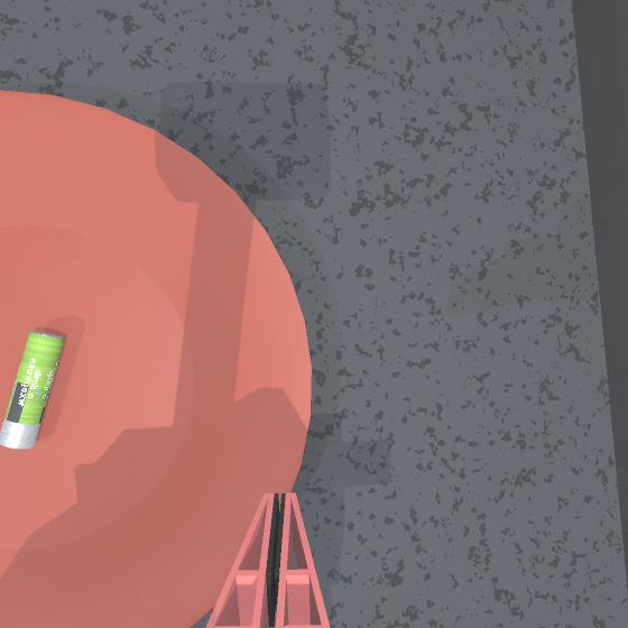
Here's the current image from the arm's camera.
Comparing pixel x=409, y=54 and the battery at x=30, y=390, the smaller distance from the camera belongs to the battery at x=30, y=390.
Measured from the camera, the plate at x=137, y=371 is 0.235 m away.
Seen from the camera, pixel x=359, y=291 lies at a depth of 0.257 m.
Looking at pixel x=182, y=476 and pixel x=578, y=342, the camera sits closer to pixel x=182, y=476.
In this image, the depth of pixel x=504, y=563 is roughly 0.264 m.
